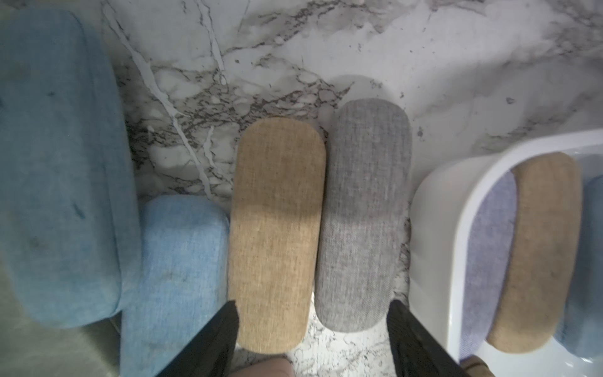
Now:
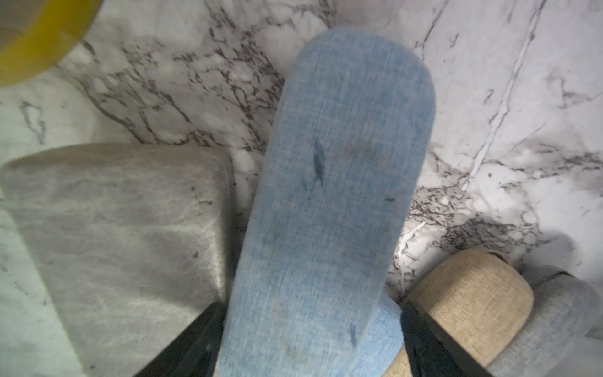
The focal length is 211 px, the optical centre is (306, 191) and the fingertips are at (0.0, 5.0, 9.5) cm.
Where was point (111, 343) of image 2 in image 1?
out of view
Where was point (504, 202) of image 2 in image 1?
[270, 75]
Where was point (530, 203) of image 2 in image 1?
[296, 66]
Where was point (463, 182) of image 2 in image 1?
[219, 77]
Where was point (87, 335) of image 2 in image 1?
out of view
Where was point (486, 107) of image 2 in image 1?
[189, 14]
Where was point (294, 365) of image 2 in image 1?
[40, 253]
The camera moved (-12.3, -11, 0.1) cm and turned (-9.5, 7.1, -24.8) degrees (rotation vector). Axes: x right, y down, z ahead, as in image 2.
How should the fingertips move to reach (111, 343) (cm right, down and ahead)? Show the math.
Match in image 1: out of view, so can't triangulate
Depth by eye ≈ 9.0 cm
Right of the camera ≈ -8.4 cm
Down from the camera ≈ 6.1 cm
Offset = (right, down, depth) - fingertips = (-8.4, 6.1, 9.0) - (0.0, 5.0, 9.5) = (-8.4, 1.1, -0.5) cm
Is that point where the fingertips would close? no
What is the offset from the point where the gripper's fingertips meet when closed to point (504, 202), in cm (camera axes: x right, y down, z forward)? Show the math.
Match in image 1: (270, 75)
Lens distortion: small
Corrected for the turn = (270, 75) rotated by (9.5, -7.1, 24.8) degrees = (305, 12)
Parallax in x = 305 - 504 = -199 px
Pixels from centre = 305 - 306 = -1 px
Depth = (focal length * move right - pixels from centre * move ahead) / parallax = (211 * (-12.3) - (-1) * 0.1) / (-199) = (-2595.3 - (-0.1)) / (-199) = -2595.2 / (-199) = 13.0 cm
Right of the camera = (x - centre x) * depth / focal length = (504 - 306) * 13.0 / 211 = 12.2 cm
Down from the camera = (y - centre y) * depth / focal length = (202 - 191) * 13.0 / 211 = 0.7 cm
Offset = (right, down, depth) - fingertips = (12.2, 0.7, 13.0) - (0.0, 5.0, 9.5) = (12.2, -4.3, 3.5) cm
Is that point where the fingertips would close? no
